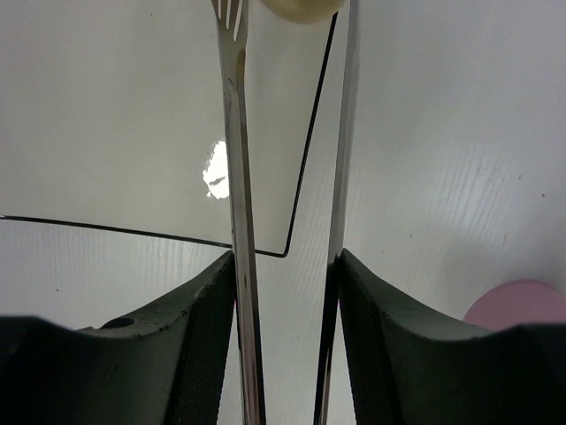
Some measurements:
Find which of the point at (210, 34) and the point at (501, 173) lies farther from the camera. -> The point at (501, 173)
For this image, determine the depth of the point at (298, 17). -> 8.4 inches
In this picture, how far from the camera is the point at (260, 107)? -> 9.3 inches
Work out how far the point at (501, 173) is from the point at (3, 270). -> 15.5 inches
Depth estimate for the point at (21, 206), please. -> 9.4 inches
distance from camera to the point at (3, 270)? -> 10.2 inches
